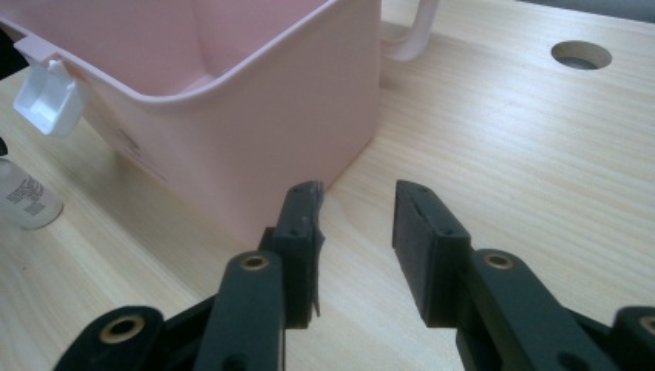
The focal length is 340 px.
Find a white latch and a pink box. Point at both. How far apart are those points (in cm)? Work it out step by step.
White latch: at (53, 96), depth ≈ 17.0 cm
Pink box: at (224, 87), depth ≈ 12.9 cm
Difference in the image plane ≈ 10.1 cm
Depth difference = 17.0 − 12.9 = 4.1 cm
Distance = √(difference in the image plane² + depth difference²) = √(10.1² + 4.1²) = 10.9 cm
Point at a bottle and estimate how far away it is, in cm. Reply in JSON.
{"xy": [30, 204], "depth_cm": 24.4}
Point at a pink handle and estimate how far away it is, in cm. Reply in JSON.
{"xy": [403, 48], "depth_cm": 28.8}
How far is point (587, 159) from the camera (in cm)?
24.2
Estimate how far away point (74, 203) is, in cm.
27.1
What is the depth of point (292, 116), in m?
0.175
